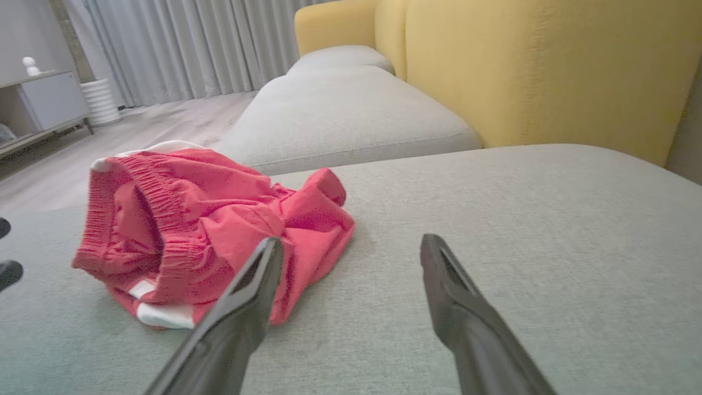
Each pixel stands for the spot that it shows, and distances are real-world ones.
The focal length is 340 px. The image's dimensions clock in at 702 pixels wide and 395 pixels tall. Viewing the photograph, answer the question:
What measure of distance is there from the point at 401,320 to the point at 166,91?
4.038 meters

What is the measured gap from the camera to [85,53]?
9.223 feet

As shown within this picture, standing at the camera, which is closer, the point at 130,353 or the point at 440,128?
the point at 130,353

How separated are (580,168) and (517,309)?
0.840 feet

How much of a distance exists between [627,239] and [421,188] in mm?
181

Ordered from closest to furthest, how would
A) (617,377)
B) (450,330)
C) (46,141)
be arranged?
(450,330) < (617,377) < (46,141)

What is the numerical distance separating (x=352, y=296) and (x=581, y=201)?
23.8 centimetres

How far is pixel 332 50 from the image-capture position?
7.915 ft

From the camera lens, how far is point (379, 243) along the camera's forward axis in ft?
0.922

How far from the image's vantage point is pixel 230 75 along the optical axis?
353.1cm

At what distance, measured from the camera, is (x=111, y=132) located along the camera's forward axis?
2.639 meters

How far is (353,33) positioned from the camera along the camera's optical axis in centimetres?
264.4

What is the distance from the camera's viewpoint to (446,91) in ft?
3.148

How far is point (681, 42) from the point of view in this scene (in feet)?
1.704

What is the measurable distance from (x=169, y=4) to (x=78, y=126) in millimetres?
1404

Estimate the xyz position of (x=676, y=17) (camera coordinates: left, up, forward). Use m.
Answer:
(-0.483, 0.268, 0.503)

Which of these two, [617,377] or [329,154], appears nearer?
[617,377]

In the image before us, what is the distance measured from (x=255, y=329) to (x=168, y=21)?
4.027 m

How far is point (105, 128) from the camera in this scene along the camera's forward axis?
280.8 centimetres

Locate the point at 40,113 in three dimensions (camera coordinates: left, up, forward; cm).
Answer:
(203.6, 55.5, 218.8)

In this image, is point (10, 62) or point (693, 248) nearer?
point (693, 248)

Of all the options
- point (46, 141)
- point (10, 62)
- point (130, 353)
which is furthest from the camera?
point (46, 141)

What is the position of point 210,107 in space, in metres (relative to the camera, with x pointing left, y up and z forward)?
(1.248, 0.797, 3.055)
